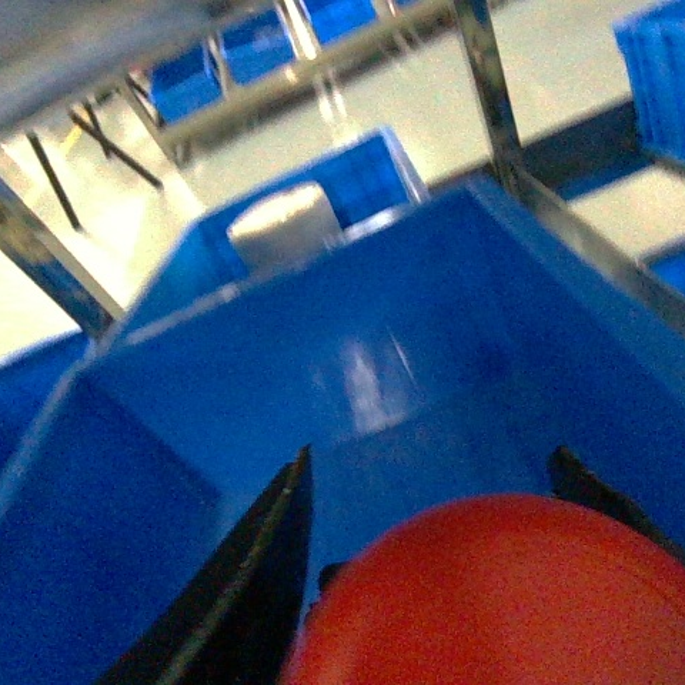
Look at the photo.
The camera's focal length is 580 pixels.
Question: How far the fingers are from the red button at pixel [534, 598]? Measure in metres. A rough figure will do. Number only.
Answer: 0.04

